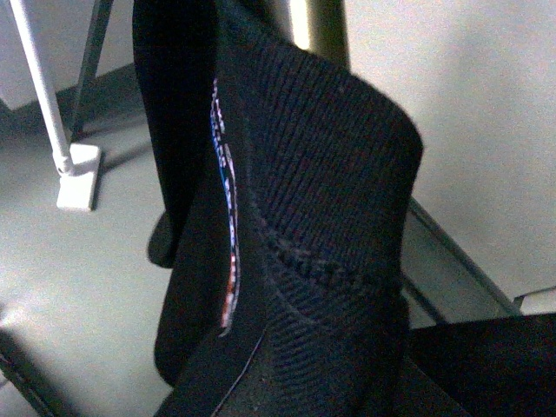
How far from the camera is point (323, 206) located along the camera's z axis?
0.059 m

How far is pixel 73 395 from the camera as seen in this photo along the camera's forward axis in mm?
930

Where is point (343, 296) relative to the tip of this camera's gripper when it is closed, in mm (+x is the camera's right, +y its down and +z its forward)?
(3, -8, -42)

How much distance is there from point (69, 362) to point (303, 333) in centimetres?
115.1

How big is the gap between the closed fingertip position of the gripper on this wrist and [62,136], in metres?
1.128

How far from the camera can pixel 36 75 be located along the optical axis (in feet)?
2.693

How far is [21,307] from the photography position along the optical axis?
39.17 inches

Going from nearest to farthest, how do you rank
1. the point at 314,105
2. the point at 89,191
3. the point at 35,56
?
the point at 314,105, the point at 35,56, the point at 89,191

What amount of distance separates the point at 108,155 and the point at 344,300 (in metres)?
1.368

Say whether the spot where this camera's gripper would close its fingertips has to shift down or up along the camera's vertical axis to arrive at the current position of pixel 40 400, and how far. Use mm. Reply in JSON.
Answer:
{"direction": "down", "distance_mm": 476}

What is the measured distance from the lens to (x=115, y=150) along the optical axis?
1268 millimetres

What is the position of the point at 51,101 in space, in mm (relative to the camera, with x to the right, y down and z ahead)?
(-586, -288, 886)

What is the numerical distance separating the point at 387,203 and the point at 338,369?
0.030 metres

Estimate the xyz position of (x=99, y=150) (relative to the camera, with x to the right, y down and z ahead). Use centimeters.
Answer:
(-65.2, -22.6, 125.3)

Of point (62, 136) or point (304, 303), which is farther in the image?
point (62, 136)

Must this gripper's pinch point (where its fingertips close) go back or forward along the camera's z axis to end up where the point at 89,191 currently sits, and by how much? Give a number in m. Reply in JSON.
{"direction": "forward", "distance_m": 1.061}

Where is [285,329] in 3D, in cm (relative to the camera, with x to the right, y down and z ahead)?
(0.1, 2.1, 6.2)

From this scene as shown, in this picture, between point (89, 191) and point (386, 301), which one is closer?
point (386, 301)

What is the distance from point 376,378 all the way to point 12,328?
1224 millimetres

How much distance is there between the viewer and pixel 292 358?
0.061m

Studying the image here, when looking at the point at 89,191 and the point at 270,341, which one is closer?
the point at 270,341

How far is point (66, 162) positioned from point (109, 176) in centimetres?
14.8

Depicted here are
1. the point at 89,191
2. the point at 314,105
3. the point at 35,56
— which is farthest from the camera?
the point at 89,191

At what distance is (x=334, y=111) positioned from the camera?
0.186ft

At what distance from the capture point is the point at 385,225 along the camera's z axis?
0.061 m

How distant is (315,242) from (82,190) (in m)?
1.289

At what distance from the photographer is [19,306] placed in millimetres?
997
